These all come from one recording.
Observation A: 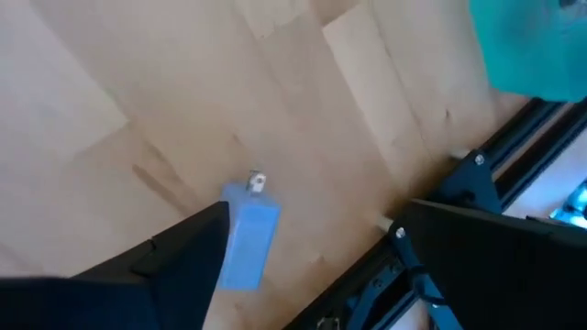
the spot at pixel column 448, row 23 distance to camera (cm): 26.0
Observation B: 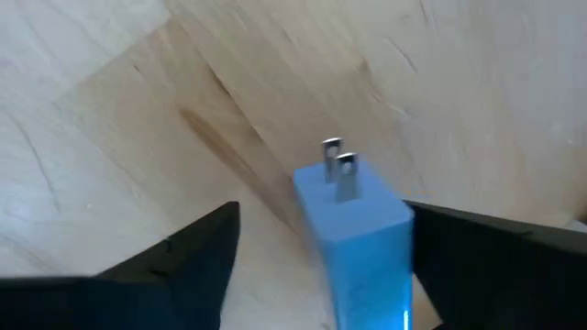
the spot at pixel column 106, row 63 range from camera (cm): 9.2
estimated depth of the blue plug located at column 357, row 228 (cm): 7.9
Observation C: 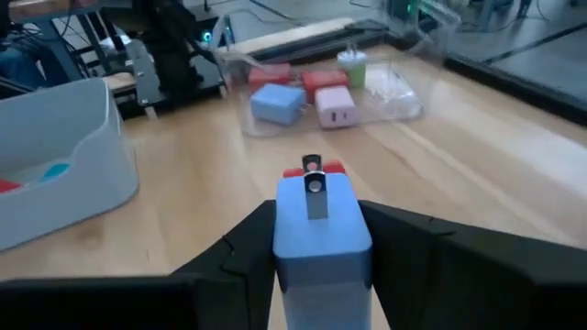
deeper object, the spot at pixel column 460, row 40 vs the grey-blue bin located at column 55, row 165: spot at pixel column 460, row 40
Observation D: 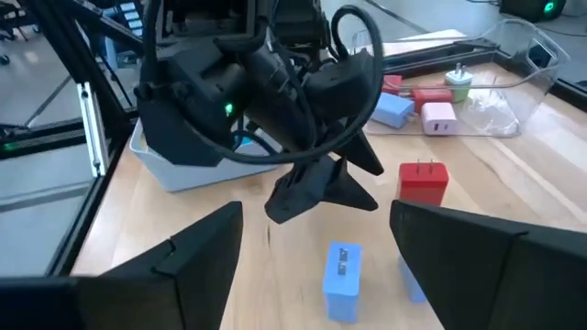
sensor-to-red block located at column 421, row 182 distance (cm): 30.5
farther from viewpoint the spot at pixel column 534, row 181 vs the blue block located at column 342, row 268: spot at pixel column 534, row 181
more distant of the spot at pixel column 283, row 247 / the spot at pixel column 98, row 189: spot at pixel column 98, row 189
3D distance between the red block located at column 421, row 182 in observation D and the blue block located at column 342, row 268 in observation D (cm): 13.0
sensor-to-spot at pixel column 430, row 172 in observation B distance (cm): 13.2
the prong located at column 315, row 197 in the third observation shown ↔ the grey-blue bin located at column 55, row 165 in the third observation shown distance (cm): 34.6
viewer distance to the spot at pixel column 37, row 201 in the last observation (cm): 169.1
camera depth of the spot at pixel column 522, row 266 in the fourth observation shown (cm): 5.4
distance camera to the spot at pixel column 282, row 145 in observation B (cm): 11.4
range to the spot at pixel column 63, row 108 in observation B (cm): 9.5
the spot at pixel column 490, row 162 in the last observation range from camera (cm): 38.5
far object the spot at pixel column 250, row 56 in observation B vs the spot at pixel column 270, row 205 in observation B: spot at pixel column 270, row 205 in observation B
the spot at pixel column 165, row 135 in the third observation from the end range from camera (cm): 10.4
